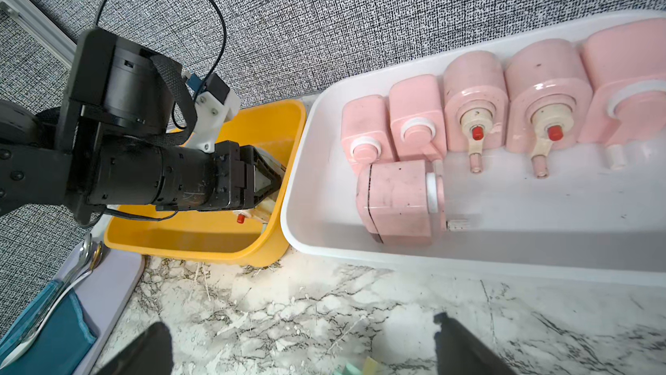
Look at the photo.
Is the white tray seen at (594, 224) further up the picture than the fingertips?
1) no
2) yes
2) yes
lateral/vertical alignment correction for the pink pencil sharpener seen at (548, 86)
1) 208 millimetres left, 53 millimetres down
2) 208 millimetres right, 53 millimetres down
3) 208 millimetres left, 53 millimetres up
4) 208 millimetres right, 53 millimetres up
4) 208 millimetres right, 53 millimetres up
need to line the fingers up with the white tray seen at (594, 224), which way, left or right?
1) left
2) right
2) right
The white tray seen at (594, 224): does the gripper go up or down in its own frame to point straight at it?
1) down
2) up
1) down
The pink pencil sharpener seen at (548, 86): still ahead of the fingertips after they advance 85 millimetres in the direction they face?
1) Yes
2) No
1) Yes
